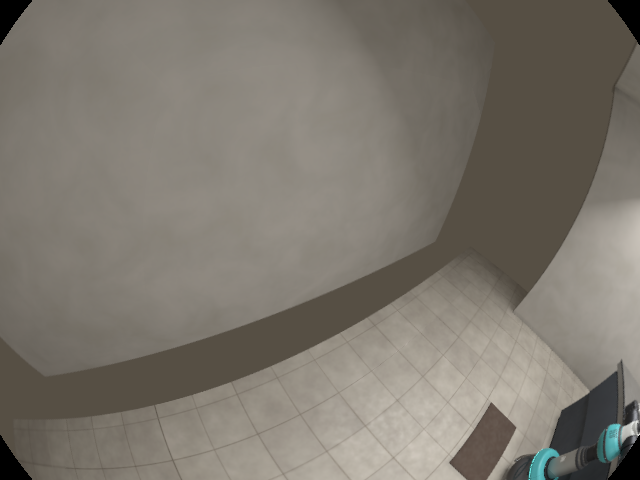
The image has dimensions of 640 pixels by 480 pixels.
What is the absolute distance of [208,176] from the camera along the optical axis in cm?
88.1

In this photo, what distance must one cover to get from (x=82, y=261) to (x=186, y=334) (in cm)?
88.6

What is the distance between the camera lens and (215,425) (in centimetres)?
93.9

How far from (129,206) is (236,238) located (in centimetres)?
58.5

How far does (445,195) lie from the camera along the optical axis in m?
2.36

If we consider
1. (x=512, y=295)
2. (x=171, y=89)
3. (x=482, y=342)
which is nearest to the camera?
(x=171, y=89)

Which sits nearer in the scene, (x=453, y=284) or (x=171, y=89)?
(x=171, y=89)

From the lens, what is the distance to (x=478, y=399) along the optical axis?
1.16 meters

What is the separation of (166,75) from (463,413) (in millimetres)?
2570

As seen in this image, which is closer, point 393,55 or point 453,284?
point 393,55

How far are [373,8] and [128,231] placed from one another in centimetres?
166.5

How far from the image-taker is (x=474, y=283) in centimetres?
232.7

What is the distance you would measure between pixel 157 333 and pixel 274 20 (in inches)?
72.98

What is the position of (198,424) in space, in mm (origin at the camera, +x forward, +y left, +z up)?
(911, 745, -1131)

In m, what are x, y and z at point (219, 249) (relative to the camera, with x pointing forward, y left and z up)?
(1.123, 0.536, -0.051)

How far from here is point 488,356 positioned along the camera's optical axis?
149.1 cm

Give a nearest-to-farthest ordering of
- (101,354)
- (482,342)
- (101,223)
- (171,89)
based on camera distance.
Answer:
(171,89), (101,223), (101,354), (482,342)

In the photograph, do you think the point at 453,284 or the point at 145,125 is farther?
the point at 453,284

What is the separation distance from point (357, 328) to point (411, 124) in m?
1.63

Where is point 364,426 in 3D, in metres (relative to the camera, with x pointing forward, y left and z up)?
(1.069, -0.282, -1.182)

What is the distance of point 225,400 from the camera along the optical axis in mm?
1095

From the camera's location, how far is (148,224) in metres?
0.81

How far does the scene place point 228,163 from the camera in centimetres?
90.3
